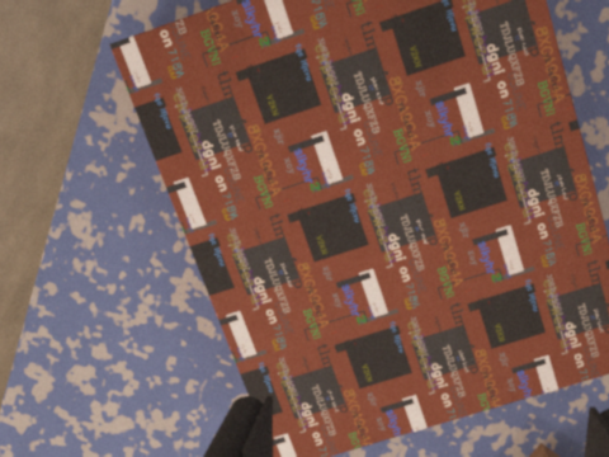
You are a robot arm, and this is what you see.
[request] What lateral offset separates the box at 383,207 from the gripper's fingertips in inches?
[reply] Around 0.5 in to the left.
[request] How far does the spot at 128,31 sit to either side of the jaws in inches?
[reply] About 5.5 in to the left.
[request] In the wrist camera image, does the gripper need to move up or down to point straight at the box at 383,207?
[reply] It's up.
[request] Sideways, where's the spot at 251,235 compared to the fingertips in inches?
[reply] 2.9 in to the left or so.
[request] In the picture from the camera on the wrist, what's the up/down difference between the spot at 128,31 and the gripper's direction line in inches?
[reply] I'd say 4.5 in up.
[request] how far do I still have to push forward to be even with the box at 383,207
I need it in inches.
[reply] Estimated 5.6 in.
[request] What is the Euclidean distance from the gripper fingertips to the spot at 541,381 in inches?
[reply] About 6.5 in straight-line.
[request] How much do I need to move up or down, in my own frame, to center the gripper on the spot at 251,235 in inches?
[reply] That's 0.7 in up, gripper frame.
